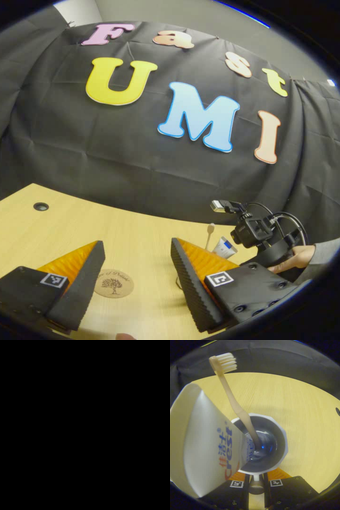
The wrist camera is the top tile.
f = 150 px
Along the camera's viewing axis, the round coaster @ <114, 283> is 22.0 centimetres out.
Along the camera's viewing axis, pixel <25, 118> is 54.1 centimetres out.
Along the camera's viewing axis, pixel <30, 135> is 57.1 centimetres out.
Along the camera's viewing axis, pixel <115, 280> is 23.2 centimetres out.
